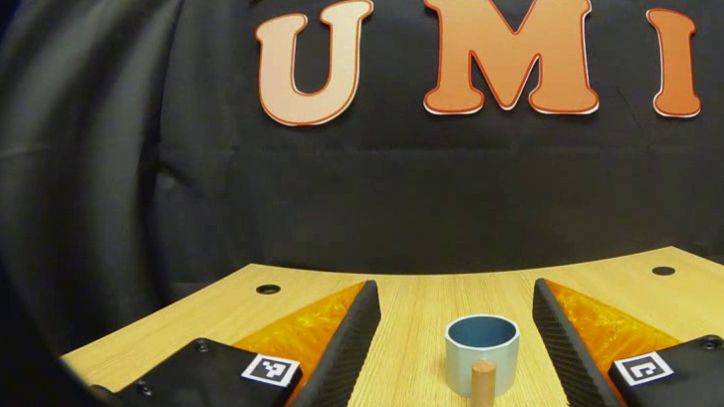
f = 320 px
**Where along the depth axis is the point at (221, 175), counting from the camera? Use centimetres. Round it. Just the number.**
79

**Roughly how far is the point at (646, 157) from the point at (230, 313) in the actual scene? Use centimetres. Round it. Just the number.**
93

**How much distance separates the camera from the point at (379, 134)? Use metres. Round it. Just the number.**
0.66

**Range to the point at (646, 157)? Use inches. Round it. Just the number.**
20

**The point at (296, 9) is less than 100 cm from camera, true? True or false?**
true

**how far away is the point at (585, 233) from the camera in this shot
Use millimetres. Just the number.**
588

